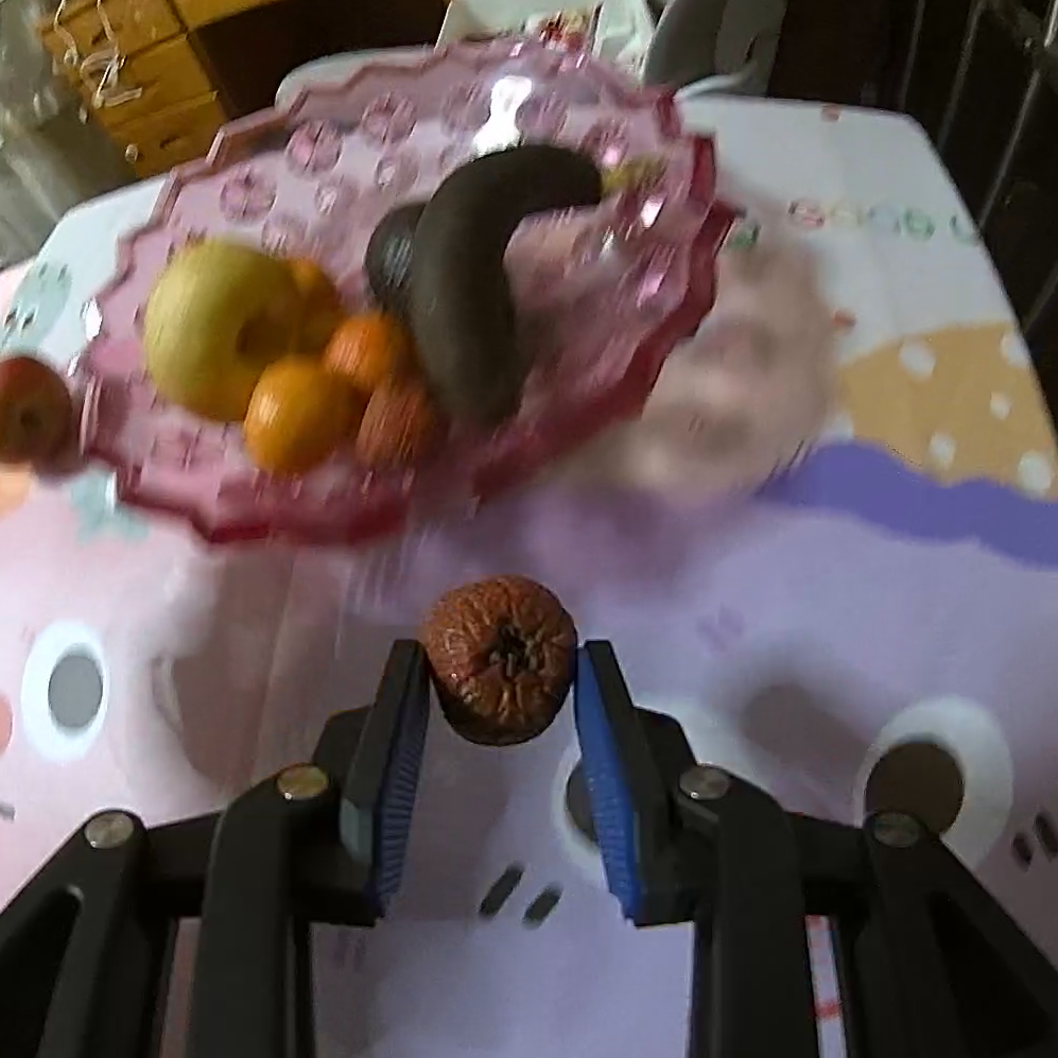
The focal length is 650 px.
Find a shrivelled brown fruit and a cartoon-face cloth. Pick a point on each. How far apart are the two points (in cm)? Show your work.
Shrivelled brown fruit: at (499, 662), depth ≈ 11.5 cm
Cartoon-face cloth: at (870, 524), depth ≈ 21.4 cm
Difference in the image plane ≈ 13.9 cm
Depth difference = 21.4 - 11.5 = 9.9 cm
Total distance = sqrt(difference in the image plane^2 + depth difference^2) = sqrt(13.9^2 + 9.9^2) = 17.1 cm
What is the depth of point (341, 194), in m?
0.315
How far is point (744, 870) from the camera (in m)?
0.058
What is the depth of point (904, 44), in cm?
47.6
